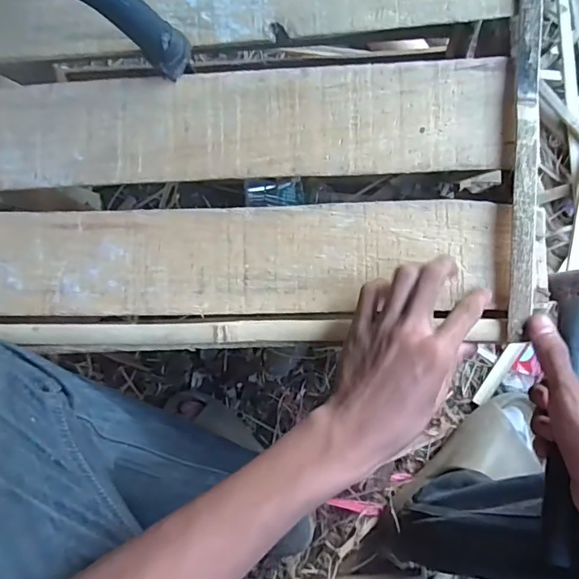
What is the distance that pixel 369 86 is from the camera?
0.405 metres

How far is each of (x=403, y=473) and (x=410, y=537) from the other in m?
0.080

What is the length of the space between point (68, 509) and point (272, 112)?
1.099 feet

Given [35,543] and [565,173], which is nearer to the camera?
[35,543]

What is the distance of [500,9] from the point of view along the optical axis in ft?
1.268

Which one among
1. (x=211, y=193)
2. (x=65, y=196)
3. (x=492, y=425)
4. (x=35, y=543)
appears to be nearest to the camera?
(x=35, y=543)

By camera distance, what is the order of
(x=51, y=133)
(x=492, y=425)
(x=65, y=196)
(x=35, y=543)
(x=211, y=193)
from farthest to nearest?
(x=211, y=193)
(x=65, y=196)
(x=492, y=425)
(x=51, y=133)
(x=35, y=543)

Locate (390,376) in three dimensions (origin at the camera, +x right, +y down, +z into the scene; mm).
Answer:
(71, 59, 339)

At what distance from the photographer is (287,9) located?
1.374ft

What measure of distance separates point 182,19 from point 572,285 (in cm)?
40.7

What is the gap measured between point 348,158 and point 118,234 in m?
0.210

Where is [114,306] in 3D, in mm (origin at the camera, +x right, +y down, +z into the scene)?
(-149, 13, 446)

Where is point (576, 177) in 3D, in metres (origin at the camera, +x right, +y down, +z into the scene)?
(0.433, -0.169, 0.702)

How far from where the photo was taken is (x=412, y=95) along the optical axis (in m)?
0.401

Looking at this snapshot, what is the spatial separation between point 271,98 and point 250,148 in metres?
0.046

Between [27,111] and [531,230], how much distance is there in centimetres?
44.5

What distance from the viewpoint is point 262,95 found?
16.56 inches

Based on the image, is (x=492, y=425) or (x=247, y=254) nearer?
(x=247, y=254)

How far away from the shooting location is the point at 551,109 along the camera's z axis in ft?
2.352

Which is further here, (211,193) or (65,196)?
(211,193)

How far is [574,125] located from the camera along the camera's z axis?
2.293 feet

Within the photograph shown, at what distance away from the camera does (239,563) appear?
0.316 m

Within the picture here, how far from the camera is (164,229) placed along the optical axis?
0.440 meters
